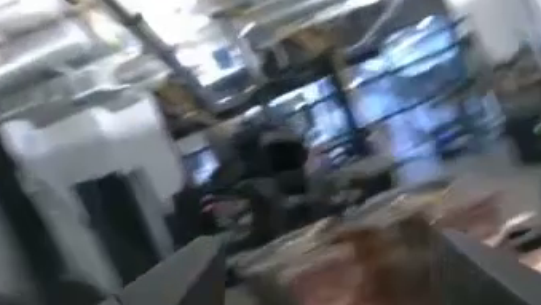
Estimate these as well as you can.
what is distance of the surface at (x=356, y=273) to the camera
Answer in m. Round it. The distance between the lens and the surface at (x=356, y=273) is 0.3 meters.
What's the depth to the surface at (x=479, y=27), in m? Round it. The distance from the camera to the surface at (x=479, y=27) is 4.8 meters.
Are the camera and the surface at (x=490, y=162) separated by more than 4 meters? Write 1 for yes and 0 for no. 1
